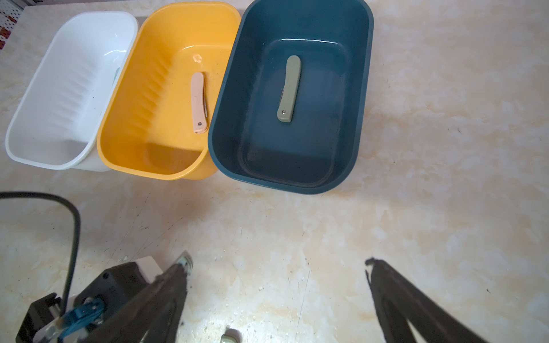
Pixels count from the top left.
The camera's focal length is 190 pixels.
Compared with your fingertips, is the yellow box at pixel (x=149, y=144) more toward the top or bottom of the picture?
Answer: top
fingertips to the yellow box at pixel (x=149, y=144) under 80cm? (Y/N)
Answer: Y
